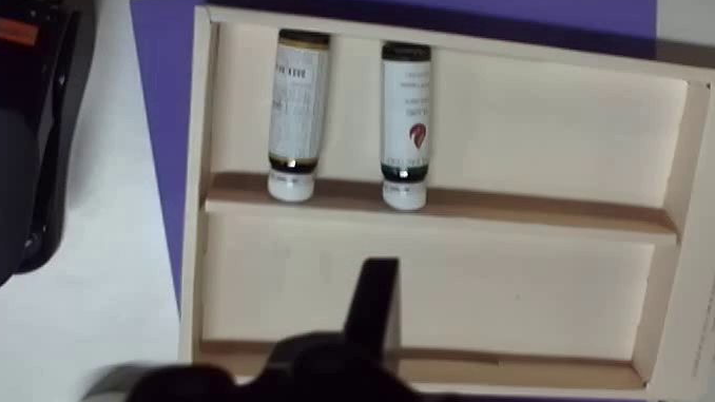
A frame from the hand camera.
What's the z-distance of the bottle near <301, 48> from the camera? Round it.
approximately 0.37 m
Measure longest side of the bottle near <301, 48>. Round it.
approximately 0.09 m
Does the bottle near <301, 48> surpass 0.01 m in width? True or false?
true
